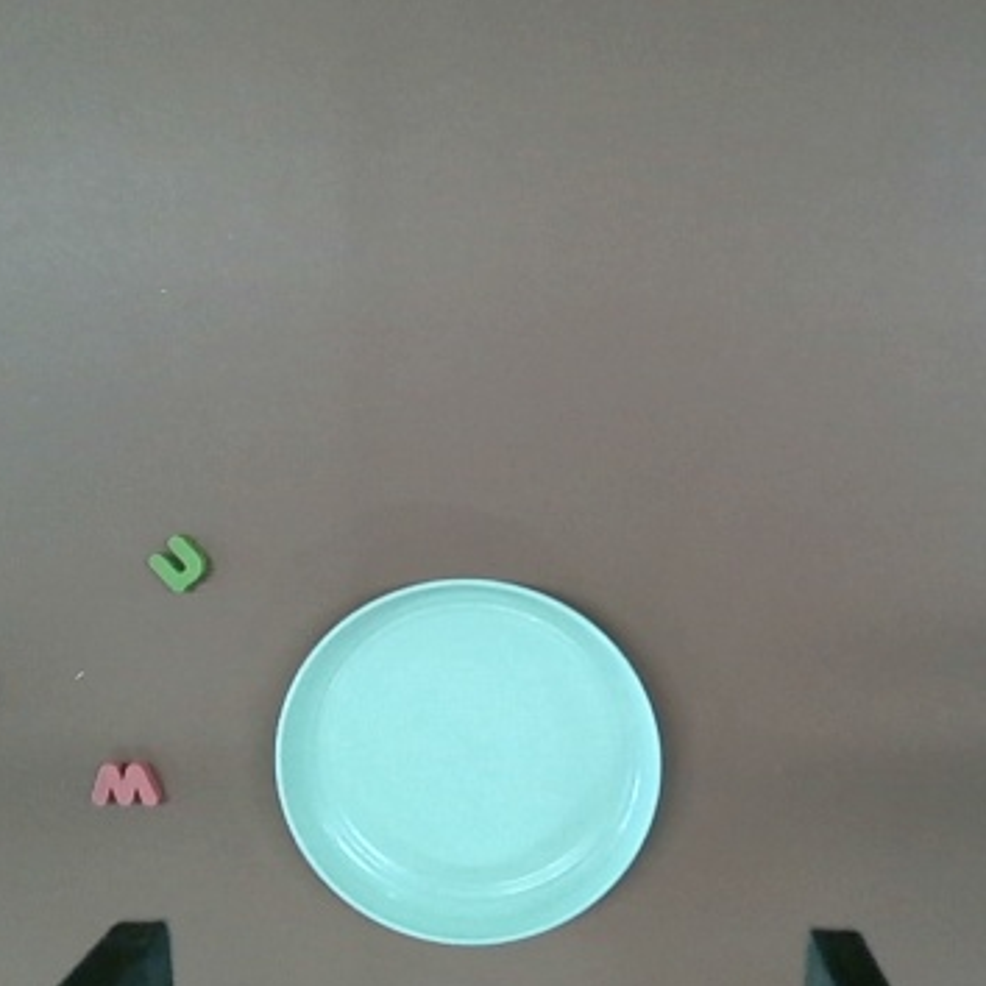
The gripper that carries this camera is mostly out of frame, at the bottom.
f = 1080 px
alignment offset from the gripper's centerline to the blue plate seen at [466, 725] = 2 inches left, then 3 inches down
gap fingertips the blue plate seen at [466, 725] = 16 inches
